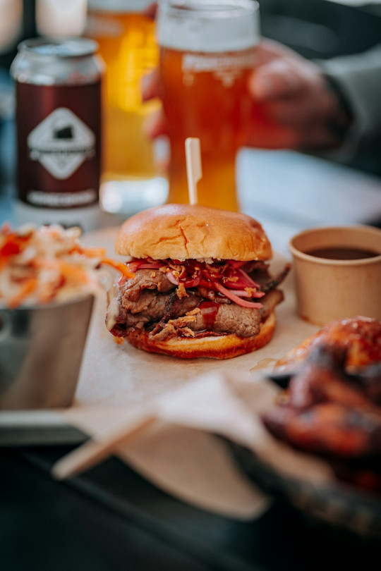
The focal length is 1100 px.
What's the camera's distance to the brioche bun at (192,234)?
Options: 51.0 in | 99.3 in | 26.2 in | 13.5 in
26.2 in
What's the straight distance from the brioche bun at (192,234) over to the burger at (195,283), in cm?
3.1 cm
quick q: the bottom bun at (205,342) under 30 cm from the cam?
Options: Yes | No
No
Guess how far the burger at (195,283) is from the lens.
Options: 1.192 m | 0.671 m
0.671 m
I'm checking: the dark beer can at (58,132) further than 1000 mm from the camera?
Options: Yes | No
No
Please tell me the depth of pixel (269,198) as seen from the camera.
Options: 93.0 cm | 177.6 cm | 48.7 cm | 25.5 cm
93.0 cm
